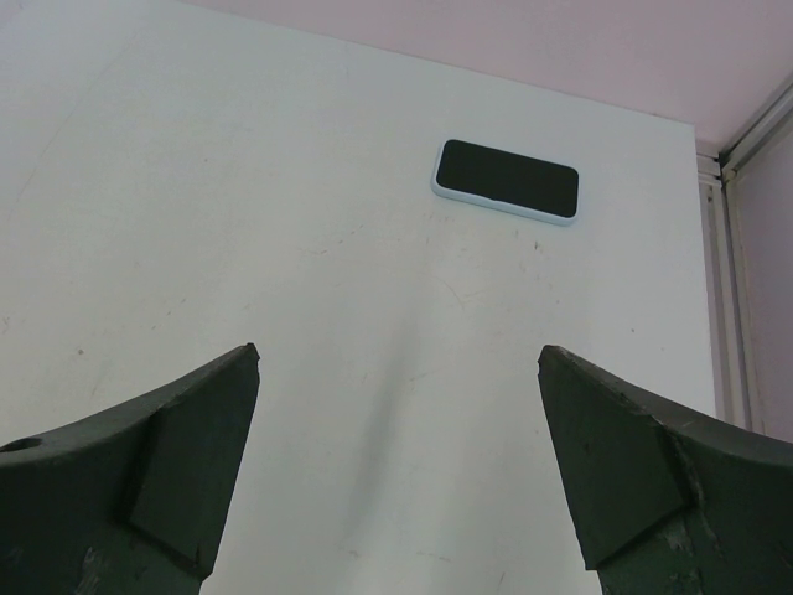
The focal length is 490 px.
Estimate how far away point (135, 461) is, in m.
0.082
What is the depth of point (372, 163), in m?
0.499
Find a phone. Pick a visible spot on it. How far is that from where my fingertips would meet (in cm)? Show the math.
Where the fingertips would meet: at (398, 355), depth ≈ 14.9 cm
Phone: at (475, 174), depth ≈ 49.3 cm
Ahead = object depth − fingertip depth = 49.3 − 14.9 = 34.4 cm
Right of the fingertips ≈ 7.5 cm
Down from the fingertips ≈ -14.6 cm
Total distance = √(ahead² + right² + down²) = √(34.4² + 7.5² + (-14.6)²) = 38.1 cm
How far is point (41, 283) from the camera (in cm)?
40.8
